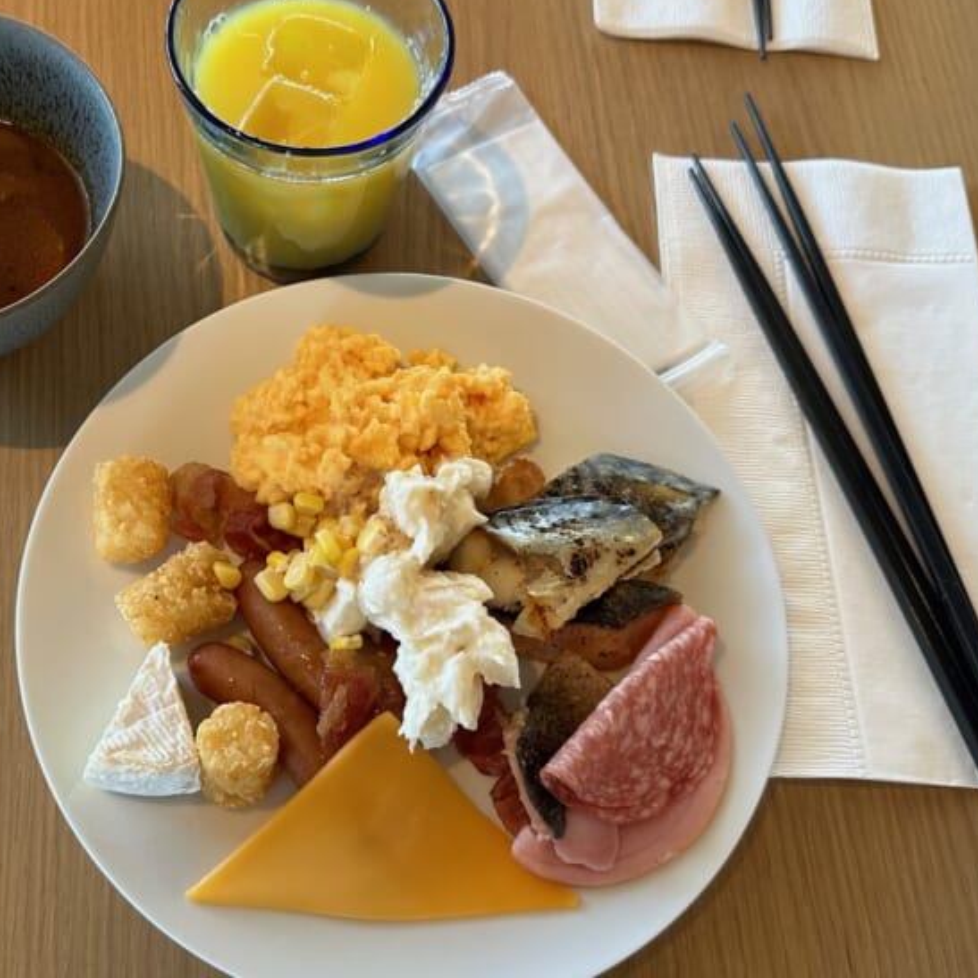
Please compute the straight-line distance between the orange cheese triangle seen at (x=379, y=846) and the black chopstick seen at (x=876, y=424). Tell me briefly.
Approximately 0.216 m.

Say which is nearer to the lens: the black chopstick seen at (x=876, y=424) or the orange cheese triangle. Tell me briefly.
The orange cheese triangle is the nearer one.

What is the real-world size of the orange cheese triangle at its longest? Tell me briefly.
Approximately 0.107 m.

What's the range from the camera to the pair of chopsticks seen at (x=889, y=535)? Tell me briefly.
Approximately 0.396 m.

